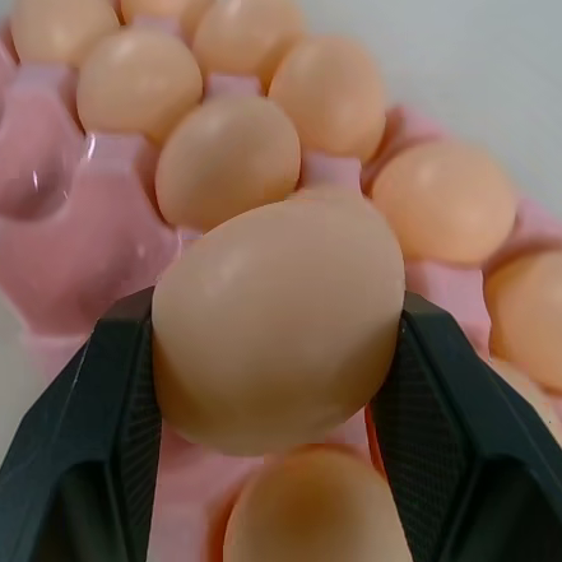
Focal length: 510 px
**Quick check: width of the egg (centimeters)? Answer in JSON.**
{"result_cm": 3.8}

